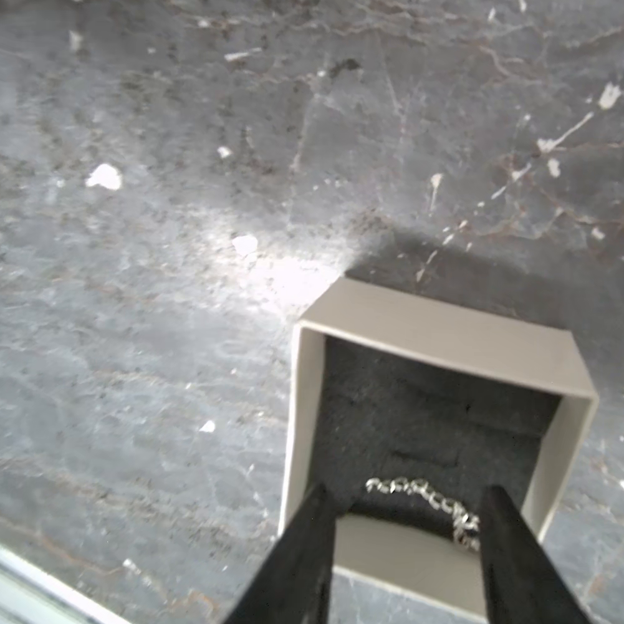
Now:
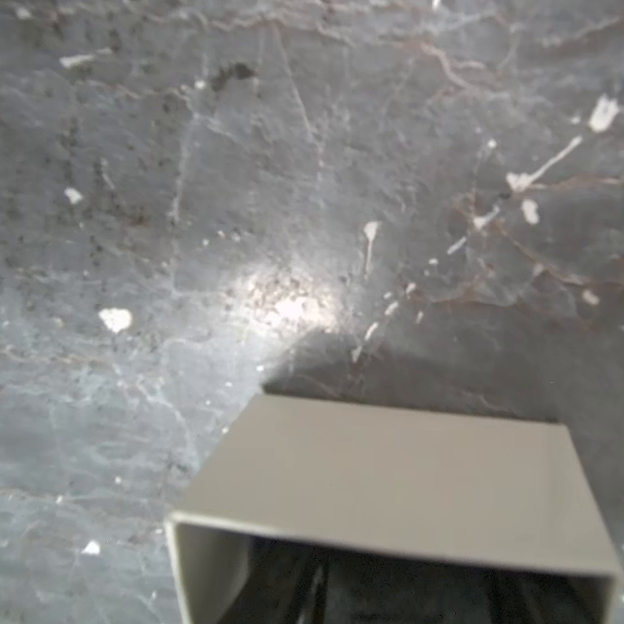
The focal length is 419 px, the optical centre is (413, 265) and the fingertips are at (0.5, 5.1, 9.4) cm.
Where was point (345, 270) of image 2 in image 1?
[415, 210]
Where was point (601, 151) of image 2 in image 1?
[607, 123]
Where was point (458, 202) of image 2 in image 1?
[501, 160]
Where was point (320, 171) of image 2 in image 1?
[402, 136]
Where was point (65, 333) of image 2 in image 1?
[207, 255]
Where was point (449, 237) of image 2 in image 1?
[493, 186]
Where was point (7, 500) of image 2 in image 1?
[149, 386]
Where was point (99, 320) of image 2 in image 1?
[232, 245]
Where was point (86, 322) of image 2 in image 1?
[223, 246]
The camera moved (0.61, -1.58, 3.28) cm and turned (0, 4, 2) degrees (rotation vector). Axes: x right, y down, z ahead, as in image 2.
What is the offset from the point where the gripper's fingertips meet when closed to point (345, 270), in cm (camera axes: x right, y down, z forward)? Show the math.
Match in image 1: (415, 210)
Lens distortion: small, but non-square pixels can throw off triangulation
Depth ≈ 8.9 cm
Right of the camera = (x - centre x) * depth / focal length = (345 - 413) * 8.9 / 419 = -1.4 cm
Down from the camera = (y - centre y) * depth / focal length = (270 - 265) * 8.9 / 419 = 0.1 cm
From the fingertips = (right, down, depth) - fingertips = (-1.4, 0.1, 8.9) - (0.5, 5.1, 9.4) = (-1.9, -5.0, -0.5) cm
Is that point where the fingertips would close? no
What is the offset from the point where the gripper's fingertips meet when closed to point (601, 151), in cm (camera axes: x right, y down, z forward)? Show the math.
Match in image 1: (607, 123)
Lens distortion: small
Without the rotation = (607, 123) rotated by (0, -4, -2) degrees = (568, 121)
Parallax in x = 568 - 601 = -33 px
Pixels from centre = 568 - 413 = 155 px
Depth = (focal length * move right - pixels from centre * move ahead) / parallax = (419 * 0.61 - 155 * 3.28) / (-33) = (255.59 - 508.4) / (-33) = -252.81 / (-33) = 7.7 cm
Right of the camera ≈ 3.5 cm
Down from the camera ≈ -1.9 cm
From the fingertips = (right, down, depth) - fingertips = (3.5, -1.9, 7.7) - (0.5, 5.1, 9.4) = (3.0, -7.0, -1.7) cm
Is that point where the fingertips would close? no
